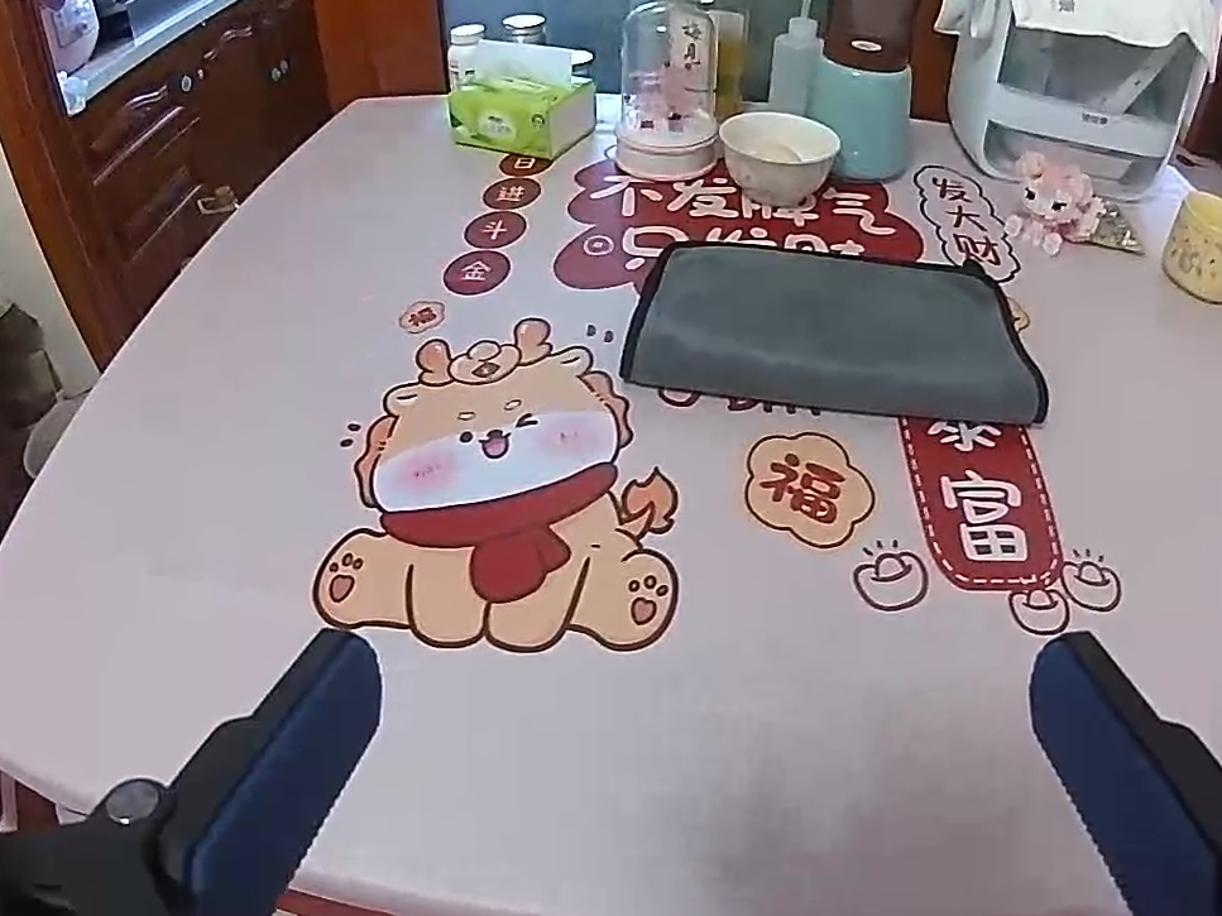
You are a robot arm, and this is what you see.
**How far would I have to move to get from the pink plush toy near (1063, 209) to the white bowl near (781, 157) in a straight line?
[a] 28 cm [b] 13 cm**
[a]

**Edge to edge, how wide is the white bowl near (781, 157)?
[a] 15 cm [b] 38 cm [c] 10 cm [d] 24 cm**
[c]

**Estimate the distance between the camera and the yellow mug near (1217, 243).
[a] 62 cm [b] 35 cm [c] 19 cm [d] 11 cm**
[a]

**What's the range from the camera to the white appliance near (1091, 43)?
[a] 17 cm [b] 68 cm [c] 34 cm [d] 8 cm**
[b]

